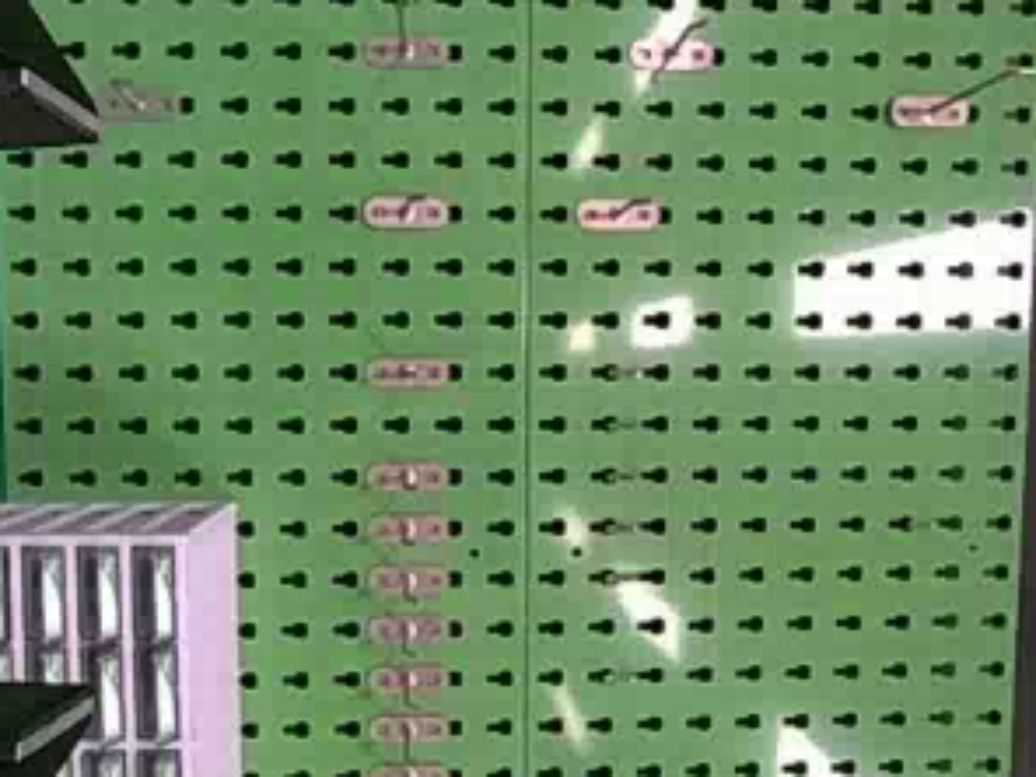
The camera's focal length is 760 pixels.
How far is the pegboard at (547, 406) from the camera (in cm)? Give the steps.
Physical size ≈ 99.2 cm
Opposite edges: (5, 406), (1027, 406)
Size in pixels = 1027 − 5 = 1022 px
Depth = focal length × physical size ÷ size in pixels = 760 × 99.2 ÷ 1022 = 73.8 cm
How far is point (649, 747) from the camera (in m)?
0.750
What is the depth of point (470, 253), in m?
0.715
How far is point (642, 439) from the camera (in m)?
0.731
